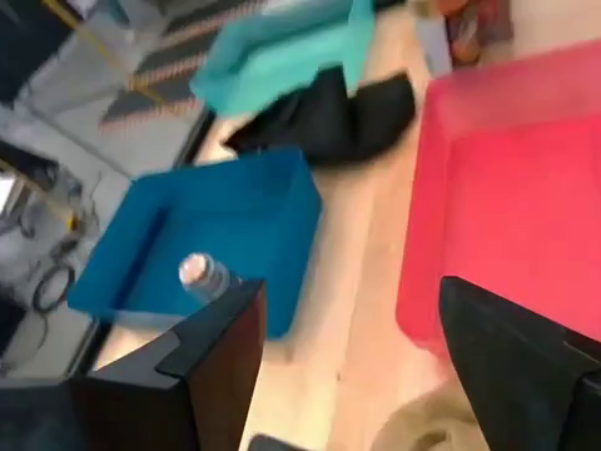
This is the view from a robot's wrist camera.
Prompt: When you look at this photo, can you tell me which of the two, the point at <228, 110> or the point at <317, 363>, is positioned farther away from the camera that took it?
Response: point at <228, 110>

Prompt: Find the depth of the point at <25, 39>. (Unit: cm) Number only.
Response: 510.3

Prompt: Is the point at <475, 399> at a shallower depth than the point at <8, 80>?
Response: yes

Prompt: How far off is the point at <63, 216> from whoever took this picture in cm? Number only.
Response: 273.8

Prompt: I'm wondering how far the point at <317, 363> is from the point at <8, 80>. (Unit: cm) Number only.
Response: 608.9

